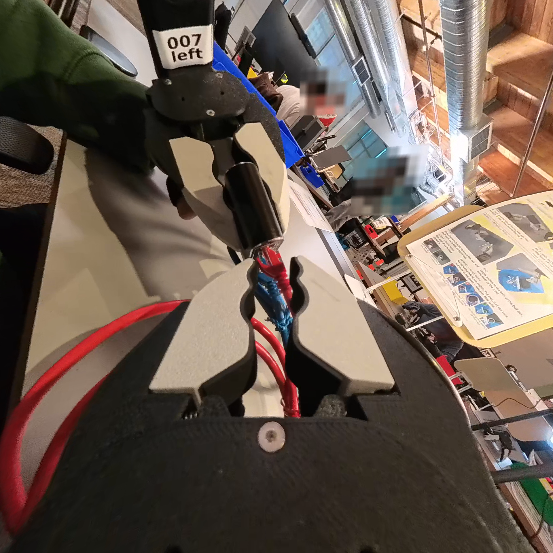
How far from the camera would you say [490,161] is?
455.1cm

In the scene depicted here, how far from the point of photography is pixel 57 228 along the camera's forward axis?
0.518ft

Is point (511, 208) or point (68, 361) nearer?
point (68, 361)

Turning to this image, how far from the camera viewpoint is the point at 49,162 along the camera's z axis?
288 mm

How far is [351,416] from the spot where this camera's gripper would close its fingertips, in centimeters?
9.6

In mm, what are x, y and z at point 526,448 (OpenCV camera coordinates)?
(1732, 1192, 1605)

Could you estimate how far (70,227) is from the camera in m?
0.17

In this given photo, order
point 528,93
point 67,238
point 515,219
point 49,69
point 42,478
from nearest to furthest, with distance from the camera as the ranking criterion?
point 42,478
point 67,238
point 49,69
point 515,219
point 528,93

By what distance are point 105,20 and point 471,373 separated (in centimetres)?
220.2

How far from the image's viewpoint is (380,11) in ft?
12.74

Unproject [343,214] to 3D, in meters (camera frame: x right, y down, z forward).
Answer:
(0.879, -0.815, 3.047)

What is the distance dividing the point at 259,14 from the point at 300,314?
6.12 m

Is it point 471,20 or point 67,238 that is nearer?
point 67,238

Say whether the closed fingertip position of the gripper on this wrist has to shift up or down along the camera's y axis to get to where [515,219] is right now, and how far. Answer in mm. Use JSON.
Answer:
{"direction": "up", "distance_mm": 134}

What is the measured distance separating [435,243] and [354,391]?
71.2cm

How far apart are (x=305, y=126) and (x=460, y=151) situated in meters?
3.55

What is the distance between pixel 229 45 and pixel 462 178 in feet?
15.98

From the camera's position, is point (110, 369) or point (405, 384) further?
point (110, 369)

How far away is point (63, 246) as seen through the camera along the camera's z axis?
154mm

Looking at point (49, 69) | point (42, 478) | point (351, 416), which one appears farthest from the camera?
point (49, 69)

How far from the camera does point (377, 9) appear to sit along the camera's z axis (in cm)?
388.6

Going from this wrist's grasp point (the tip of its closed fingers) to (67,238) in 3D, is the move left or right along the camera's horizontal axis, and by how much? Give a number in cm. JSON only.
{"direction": "left", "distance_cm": 14.2}

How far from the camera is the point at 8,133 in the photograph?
0.857ft

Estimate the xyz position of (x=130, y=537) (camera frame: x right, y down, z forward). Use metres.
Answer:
(-0.024, 0.042, 0.038)

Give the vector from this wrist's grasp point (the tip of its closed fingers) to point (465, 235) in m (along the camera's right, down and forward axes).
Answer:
(0.494, -0.098, 0.460)

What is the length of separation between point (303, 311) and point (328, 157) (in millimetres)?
3353

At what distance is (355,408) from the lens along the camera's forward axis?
6.1 centimetres
